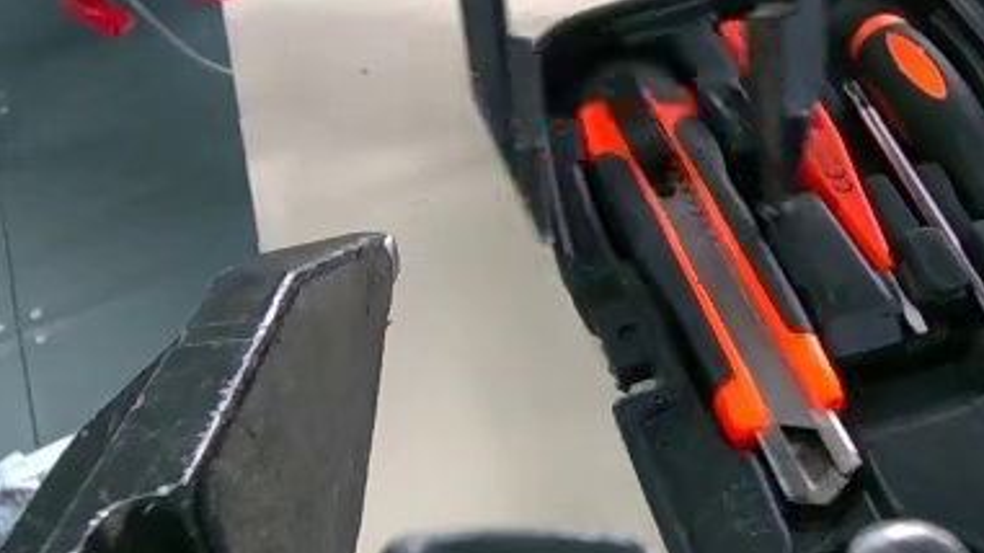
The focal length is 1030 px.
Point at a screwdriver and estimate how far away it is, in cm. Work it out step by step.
Pixel: (905, 73)
Endpoints: (903, 133), (964, 81)
Span in the image = √((964 - 903)² + (133 - 81)²) = 80 px
Real span ≈ 2.2 cm
Depth = focal length × real span / span in the image = 1030 × 2.2 / 80 = 28.3 cm
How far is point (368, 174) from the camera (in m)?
0.305
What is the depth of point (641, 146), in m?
0.282
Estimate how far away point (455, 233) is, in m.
0.288
